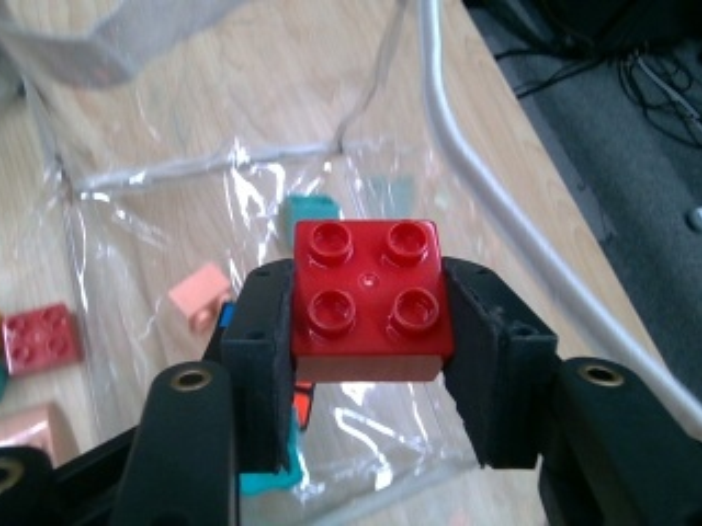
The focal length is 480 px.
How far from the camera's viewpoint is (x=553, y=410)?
0.069 metres

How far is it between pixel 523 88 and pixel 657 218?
52.4 cm

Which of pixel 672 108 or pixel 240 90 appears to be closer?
pixel 240 90

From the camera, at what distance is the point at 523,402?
0.238 feet

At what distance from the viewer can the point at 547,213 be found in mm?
405

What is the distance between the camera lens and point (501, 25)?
59.20 inches

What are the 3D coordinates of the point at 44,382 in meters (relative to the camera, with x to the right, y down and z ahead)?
(-0.168, 0.066, 0.253)

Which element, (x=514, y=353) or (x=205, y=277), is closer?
(x=514, y=353)

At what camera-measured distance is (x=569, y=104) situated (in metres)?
1.447

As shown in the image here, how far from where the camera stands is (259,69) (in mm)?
375

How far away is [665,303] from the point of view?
4.138 feet

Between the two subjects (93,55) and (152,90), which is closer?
(93,55)

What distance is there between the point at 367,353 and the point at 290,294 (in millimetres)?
18

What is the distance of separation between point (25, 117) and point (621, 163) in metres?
1.506

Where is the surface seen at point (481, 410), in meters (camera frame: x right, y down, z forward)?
(0.020, 0.023, 0.076)

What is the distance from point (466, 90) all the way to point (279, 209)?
21.6cm

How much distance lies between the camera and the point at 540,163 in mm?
424

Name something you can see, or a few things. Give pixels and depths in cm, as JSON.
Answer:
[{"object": "red four-stud plastic brick", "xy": [369, 299], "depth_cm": 9.5}]
